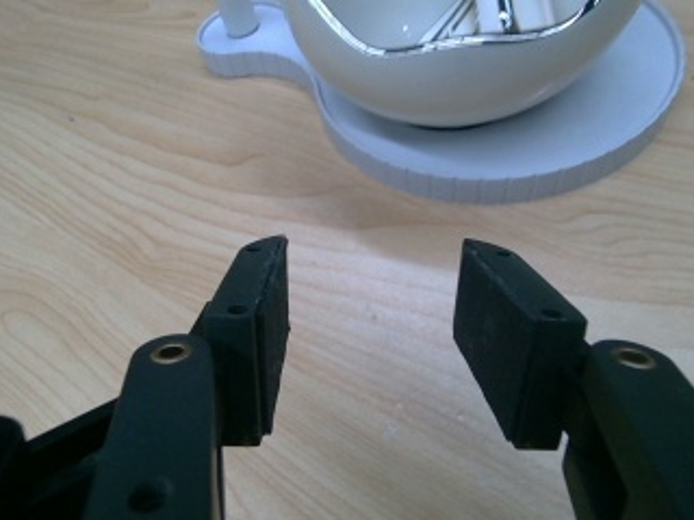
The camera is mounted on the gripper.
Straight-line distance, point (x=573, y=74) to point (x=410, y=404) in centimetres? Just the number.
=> 12.6
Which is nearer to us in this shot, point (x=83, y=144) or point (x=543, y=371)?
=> point (x=543, y=371)
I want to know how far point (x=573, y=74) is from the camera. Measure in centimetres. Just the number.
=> 16.4
